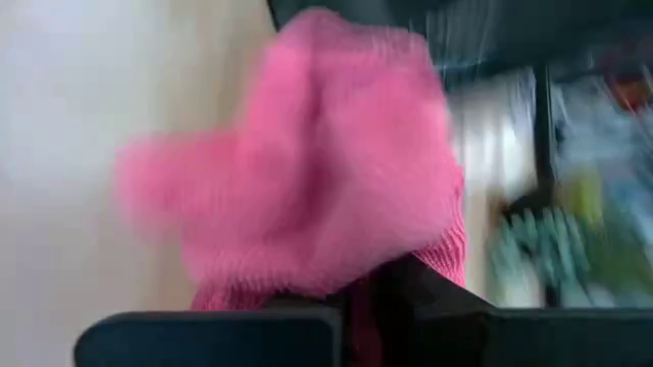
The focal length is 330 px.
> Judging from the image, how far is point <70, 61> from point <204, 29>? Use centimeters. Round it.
Just about 7 cm.
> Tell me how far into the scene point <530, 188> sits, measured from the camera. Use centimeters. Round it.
32 cm from the camera.
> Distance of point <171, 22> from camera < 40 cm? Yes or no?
yes
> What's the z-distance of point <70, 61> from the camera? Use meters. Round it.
The depth is 0.13 m.
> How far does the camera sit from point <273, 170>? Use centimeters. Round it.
Around 9 cm.
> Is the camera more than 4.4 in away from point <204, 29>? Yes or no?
yes
